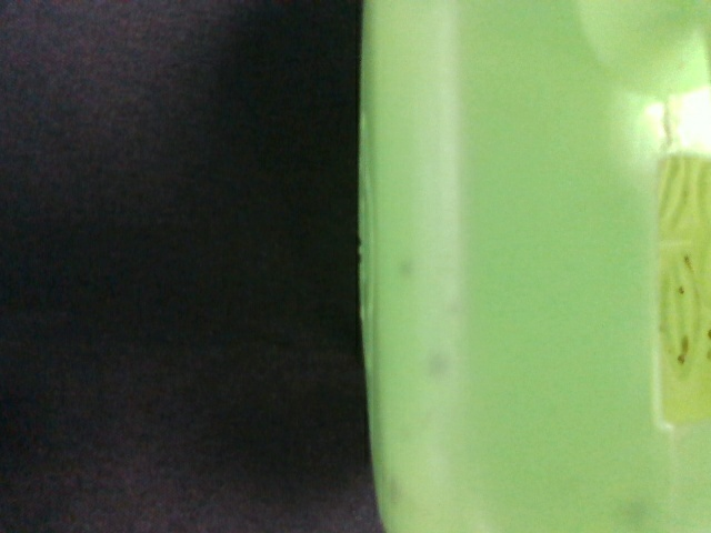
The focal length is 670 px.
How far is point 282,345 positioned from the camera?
0.154 metres

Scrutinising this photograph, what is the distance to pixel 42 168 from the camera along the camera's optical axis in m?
0.155

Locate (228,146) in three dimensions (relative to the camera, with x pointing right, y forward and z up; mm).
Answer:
(-29, 154, 28)

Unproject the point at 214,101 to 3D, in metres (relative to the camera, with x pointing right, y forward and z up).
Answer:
(-0.032, 0.154, 0.038)

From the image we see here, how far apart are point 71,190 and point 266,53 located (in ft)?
0.177

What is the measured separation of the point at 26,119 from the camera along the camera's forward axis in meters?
0.155

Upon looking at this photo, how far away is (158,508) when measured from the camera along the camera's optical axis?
155 millimetres

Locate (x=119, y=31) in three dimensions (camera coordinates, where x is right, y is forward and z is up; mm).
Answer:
(-54, 154, 53)

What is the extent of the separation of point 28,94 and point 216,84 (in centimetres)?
4.3

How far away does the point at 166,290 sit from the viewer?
0.154 m

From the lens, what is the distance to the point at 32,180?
0.155 m

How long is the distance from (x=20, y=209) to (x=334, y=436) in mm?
88

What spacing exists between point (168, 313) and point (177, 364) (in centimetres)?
1.2

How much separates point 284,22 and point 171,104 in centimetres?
3.2

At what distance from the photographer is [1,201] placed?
0.155 metres

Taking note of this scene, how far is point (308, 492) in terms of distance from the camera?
15.4cm

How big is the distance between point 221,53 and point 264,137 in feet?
0.069

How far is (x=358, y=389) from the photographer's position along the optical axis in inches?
6.05
